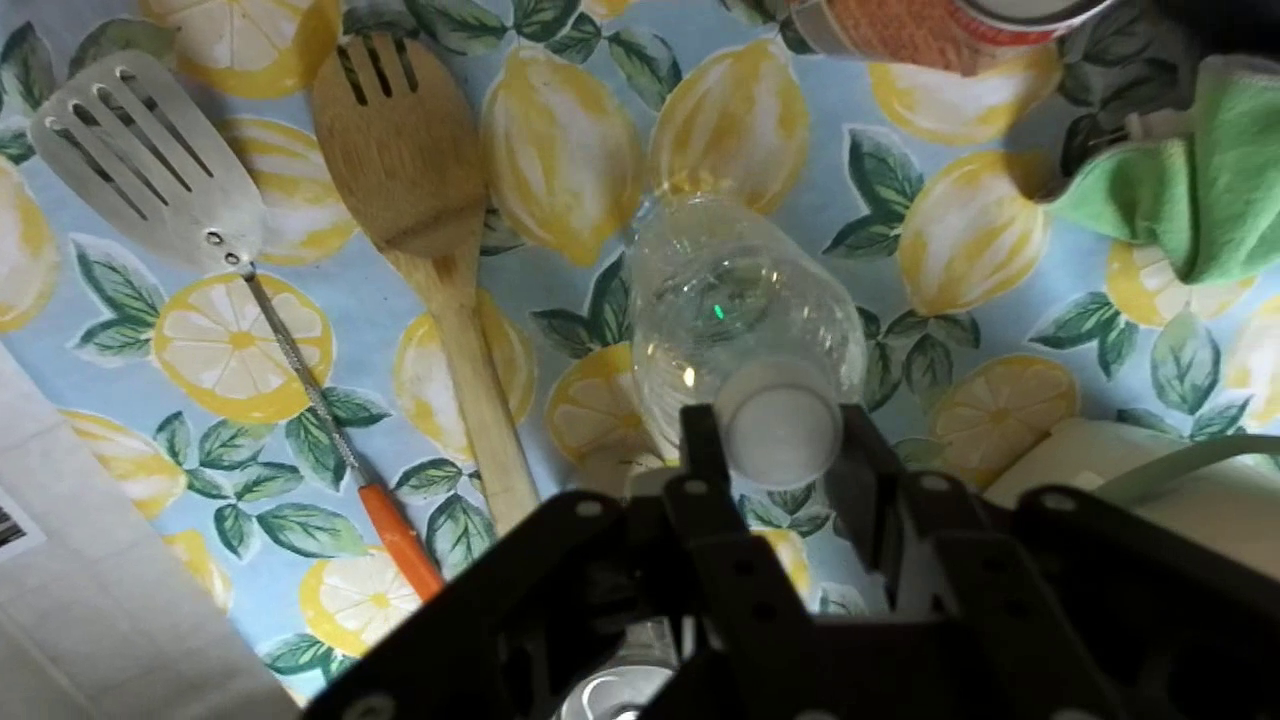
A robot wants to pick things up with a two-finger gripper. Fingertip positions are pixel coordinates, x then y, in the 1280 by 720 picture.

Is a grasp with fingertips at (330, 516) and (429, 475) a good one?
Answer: Yes

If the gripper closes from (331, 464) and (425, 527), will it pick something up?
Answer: No

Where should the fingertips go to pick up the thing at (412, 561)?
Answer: [[334, 474], [387, 454]]

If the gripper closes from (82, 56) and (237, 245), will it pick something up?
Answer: No

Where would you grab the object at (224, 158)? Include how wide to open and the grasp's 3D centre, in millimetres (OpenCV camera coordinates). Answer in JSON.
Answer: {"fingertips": [[75, 201], [251, 110]], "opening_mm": 87, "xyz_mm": [-201, -87, 306]}

